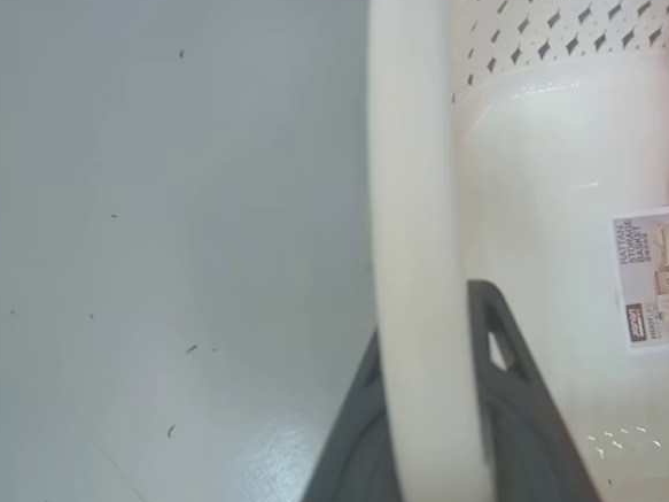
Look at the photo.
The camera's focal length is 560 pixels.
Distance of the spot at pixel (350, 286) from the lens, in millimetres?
Close to 217 millimetres.
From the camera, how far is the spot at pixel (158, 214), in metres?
Close to 0.222 metres.
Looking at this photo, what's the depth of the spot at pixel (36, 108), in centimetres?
That's 22.6 centimetres.
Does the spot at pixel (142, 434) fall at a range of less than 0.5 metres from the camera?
Yes.
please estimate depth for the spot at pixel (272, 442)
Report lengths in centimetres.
Approximately 21.7 centimetres.
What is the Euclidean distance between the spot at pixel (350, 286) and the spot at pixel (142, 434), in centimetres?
roughly 8.9 centimetres
